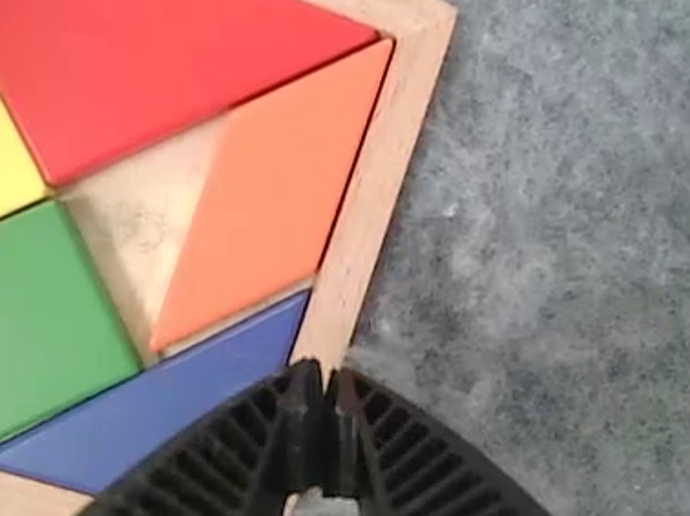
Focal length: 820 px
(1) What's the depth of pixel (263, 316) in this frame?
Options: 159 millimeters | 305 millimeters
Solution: 159 millimeters
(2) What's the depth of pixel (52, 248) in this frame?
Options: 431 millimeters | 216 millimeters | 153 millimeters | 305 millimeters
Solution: 153 millimeters
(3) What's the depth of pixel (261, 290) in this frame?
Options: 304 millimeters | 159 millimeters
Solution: 159 millimeters
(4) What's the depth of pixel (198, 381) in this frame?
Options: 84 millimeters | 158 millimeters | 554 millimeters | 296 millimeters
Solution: 158 millimeters
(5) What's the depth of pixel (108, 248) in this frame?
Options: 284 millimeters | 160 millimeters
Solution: 160 millimeters
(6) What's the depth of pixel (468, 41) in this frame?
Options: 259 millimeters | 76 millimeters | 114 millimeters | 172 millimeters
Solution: 172 millimeters
